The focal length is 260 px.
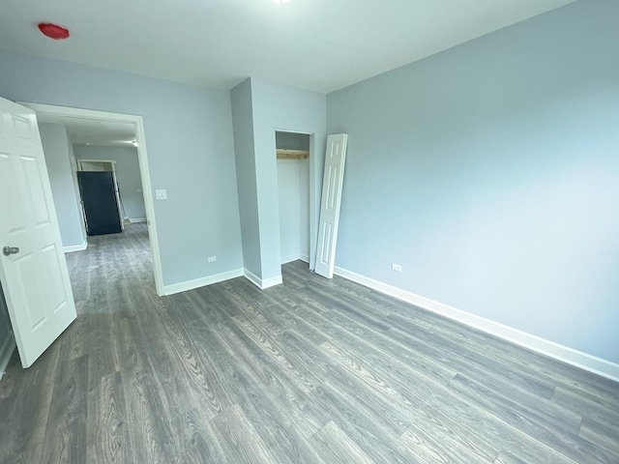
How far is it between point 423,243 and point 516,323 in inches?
42.7

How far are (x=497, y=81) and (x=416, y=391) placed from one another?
8.46ft

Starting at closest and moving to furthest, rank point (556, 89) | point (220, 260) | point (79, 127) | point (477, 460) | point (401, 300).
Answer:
1. point (477, 460)
2. point (556, 89)
3. point (401, 300)
4. point (220, 260)
5. point (79, 127)

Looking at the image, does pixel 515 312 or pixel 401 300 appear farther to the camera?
pixel 401 300

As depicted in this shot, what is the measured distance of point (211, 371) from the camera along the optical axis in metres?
2.12

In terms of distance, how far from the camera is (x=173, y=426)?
5.36ft

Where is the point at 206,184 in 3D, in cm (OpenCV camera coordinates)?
(-139, -65, 357)

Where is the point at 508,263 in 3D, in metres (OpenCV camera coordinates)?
(1.77, 0.28, 2.36)

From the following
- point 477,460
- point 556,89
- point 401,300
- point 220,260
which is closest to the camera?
point 477,460

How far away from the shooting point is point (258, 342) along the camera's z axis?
248 cm

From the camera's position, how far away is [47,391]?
1.92 metres

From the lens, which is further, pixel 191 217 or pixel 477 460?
pixel 191 217

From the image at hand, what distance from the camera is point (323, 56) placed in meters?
2.61

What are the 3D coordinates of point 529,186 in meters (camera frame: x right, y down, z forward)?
(1.80, -0.38, 2.16)

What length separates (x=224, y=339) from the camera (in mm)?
2541

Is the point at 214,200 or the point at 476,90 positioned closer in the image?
the point at 476,90

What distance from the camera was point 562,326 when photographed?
7.03 feet

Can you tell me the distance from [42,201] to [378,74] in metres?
3.74

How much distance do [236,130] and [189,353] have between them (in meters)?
2.75

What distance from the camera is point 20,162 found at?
2.24m

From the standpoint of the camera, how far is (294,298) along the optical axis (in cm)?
335

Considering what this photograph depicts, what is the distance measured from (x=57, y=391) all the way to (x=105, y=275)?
286 centimetres

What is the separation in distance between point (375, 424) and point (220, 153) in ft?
11.2
